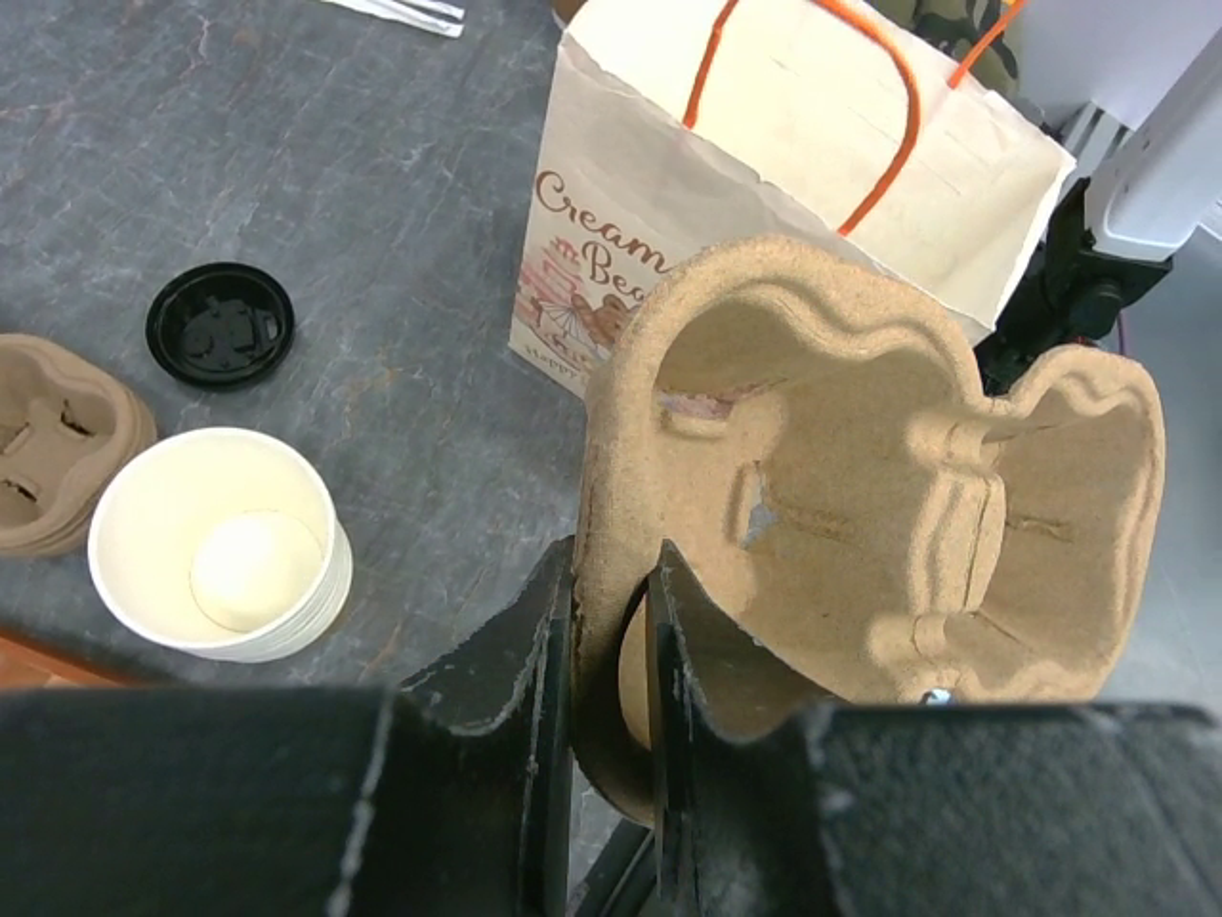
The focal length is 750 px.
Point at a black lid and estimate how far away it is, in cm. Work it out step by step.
Pixel: (218, 329)
Edges: (146, 326), (293, 326)
Span in the image = 293 − 146 = 147 px
Physical span ≈ 9.0 cm
Depth = focal length × physical span ÷ span in the image = 750 × 9.0 ÷ 147 = 45.9 cm
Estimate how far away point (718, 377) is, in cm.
16.1
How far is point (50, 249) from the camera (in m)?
0.495
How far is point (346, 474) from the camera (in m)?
0.490
